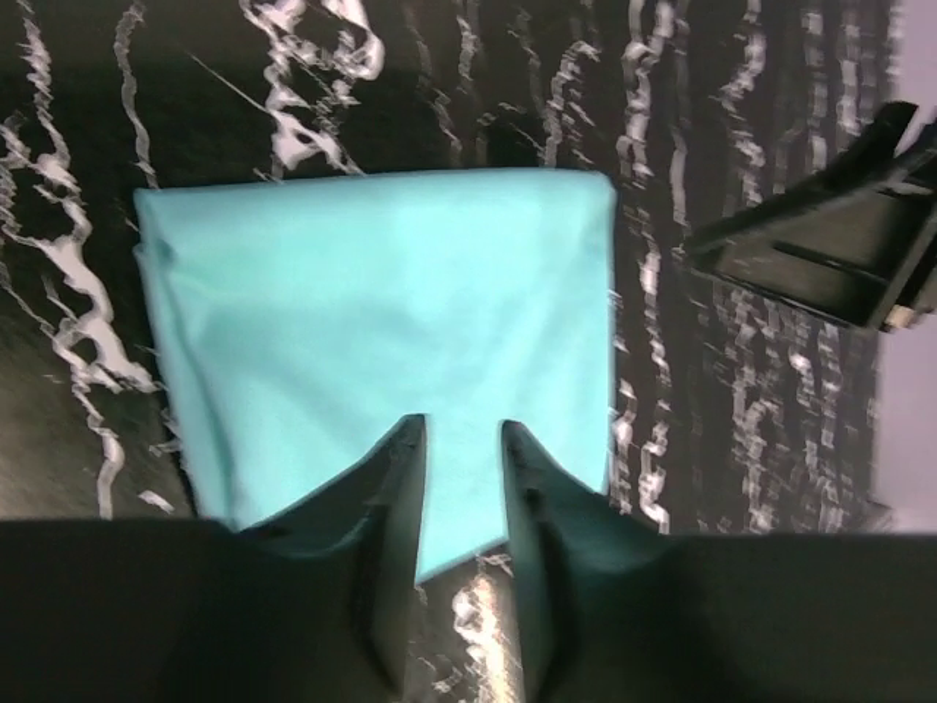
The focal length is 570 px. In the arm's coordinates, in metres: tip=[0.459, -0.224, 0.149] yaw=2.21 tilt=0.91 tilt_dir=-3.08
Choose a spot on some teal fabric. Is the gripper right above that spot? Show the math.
Teal fabric: pixel (327, 308)
Going straight down, the gripper lands at: (314, 370)
Offset right in the image ≈ 0.008 m
Offset up in the image ≈ 0.025 m
Image right, in the arm's axes = (cos(yaw), sin(yaw)) = (cos(2.21), sin(2.21)) = (-0.597, 0.803)
Image up, in the arm's axes = (-sin(yaw), cos(yaw)) = (-0.803, -0.597)
Move = offset right × image right + offset up × image up = 0.008 × (-0.597, 0.803) + 0.025 × (-0.803, -0.597) = (-0.025, -0.009) m
Target = tip + move = (0.459, -0.224) + (-0.025, -0.009) = (0.434, -0.233) m
Length of the move = √((-0.025)² + (-0.009)²) = 0.027 m
Lined up (within 0.02 m)? 0.027 ≥ 0.02, so no
